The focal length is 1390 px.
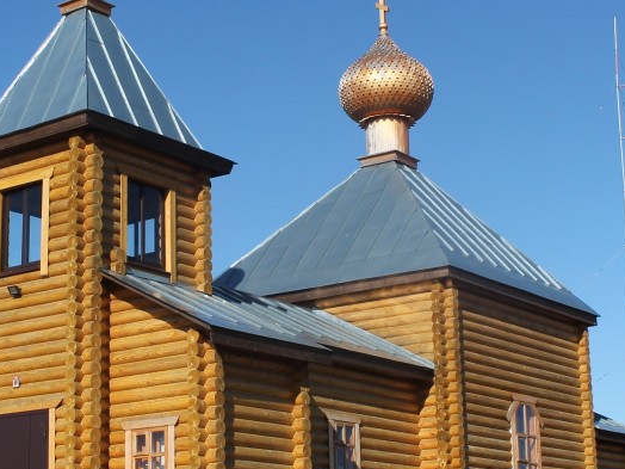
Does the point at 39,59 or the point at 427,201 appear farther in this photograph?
the point at 427,201

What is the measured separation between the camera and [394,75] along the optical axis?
2904cm

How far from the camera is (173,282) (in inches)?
792

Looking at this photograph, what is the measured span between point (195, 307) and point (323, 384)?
2904 mm

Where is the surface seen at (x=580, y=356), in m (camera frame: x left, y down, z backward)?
(-5.18, 2.36, -27.20)

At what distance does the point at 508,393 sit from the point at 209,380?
27.7 ft

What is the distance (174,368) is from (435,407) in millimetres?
6068

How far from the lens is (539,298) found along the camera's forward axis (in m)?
25.7

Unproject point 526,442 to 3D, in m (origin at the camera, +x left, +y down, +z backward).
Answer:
(-3.80, 3.69, -24.89)

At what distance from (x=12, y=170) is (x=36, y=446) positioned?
399 cm

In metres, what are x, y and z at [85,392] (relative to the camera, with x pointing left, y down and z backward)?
(2.99, 2.07, -18.14)

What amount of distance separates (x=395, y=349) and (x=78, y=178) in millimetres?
6863

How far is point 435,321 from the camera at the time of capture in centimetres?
2308

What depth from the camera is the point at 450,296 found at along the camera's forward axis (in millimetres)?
23320

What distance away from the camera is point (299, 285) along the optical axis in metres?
25.2

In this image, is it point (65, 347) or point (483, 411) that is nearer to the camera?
point (65, 347)

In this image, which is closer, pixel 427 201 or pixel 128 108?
pixel 128 108

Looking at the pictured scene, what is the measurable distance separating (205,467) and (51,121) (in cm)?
525

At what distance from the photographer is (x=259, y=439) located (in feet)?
60.6

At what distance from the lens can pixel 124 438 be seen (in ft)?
59.8

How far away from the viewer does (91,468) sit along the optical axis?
17.9m
